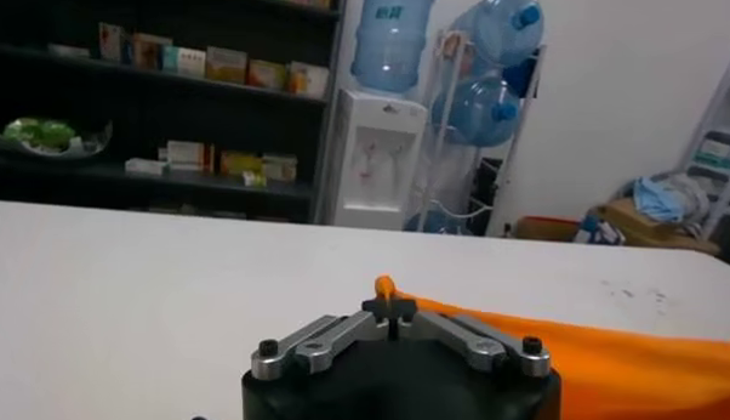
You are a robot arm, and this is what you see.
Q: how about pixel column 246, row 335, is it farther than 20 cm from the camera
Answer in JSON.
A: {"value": true}
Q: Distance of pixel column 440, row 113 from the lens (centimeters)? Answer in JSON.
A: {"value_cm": 163.8}
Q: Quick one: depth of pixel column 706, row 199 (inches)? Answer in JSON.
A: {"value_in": 84.8}
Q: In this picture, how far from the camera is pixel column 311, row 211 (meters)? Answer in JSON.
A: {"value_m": 1.741}
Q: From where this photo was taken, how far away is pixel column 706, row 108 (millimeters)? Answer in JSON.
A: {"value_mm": 2222}
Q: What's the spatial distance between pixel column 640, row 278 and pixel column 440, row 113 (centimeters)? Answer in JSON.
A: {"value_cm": 117.1}
